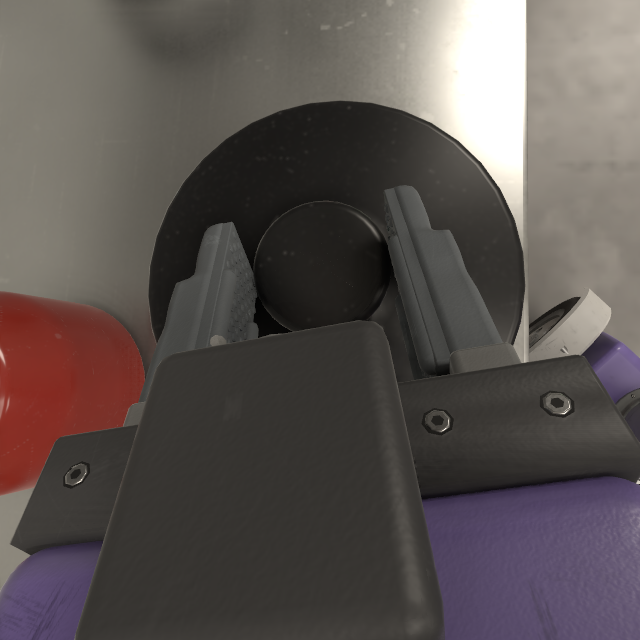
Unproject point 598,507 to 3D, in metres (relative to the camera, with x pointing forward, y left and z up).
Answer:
(0.055, -0.034, -0.023)

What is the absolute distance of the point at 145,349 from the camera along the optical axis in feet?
1.434

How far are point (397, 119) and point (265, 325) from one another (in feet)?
0.315

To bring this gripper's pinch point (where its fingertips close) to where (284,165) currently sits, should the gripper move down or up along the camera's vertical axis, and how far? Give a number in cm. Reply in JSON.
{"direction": "up", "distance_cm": 3.3}

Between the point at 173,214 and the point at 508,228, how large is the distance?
0.431 ft

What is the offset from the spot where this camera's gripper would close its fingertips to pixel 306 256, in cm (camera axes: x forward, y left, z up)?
(0.0, 0.3, -0.6)

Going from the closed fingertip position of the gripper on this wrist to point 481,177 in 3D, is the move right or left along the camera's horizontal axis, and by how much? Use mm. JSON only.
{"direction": "right", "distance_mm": 62}

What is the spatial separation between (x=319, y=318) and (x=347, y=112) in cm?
8.7

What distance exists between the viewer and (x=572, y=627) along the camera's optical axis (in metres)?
0.047

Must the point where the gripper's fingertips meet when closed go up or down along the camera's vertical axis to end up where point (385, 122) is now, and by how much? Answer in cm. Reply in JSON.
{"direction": "up", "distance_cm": 5.0}

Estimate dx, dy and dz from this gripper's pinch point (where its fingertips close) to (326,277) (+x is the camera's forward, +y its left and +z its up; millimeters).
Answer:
(-2, -4, -13)

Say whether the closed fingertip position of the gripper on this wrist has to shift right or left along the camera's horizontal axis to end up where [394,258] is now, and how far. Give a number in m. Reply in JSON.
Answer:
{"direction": "right", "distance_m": 0.022}

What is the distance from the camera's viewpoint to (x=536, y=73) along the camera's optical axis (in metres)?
1.300

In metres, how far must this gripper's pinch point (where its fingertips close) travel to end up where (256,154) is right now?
0.052

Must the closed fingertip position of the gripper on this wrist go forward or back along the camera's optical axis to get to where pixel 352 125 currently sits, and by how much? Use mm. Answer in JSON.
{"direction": "forward", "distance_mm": 20}

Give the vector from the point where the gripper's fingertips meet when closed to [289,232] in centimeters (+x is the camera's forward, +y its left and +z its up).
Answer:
(0.3, 0.9, 0.3)

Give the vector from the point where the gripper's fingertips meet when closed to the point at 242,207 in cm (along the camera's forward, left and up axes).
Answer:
(2.1, 2.9, 1.7)

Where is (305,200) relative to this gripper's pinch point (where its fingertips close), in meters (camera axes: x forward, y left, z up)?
(0.017, 0.004, 0.018)

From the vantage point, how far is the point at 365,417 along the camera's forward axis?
0.151ft

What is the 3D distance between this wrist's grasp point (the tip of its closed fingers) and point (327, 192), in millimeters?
27
